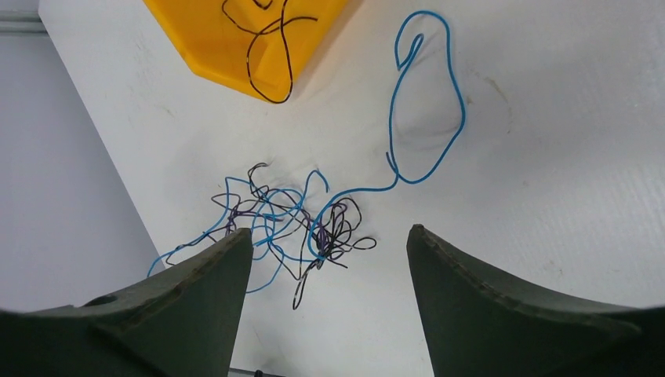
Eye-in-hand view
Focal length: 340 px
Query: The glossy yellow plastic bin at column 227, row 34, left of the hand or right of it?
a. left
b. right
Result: a. left
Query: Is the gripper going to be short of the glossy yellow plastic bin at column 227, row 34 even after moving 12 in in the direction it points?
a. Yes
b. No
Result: b. No
